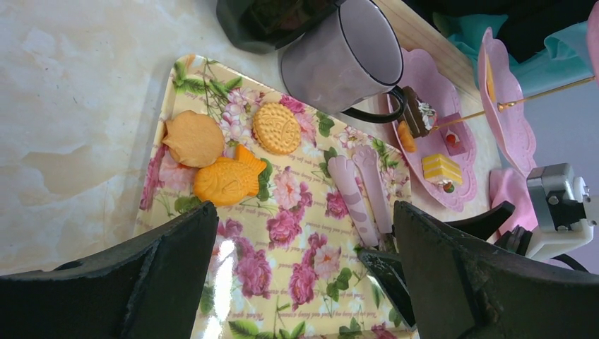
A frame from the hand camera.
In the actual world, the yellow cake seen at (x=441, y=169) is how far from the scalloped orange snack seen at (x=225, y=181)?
31.7 cm.
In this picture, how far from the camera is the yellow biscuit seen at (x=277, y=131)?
26.5 cm.
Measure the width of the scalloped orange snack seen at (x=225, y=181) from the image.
3.4 cm.
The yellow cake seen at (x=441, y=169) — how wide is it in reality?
4.3 cm.
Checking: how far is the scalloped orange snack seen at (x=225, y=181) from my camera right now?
21.3 cm.
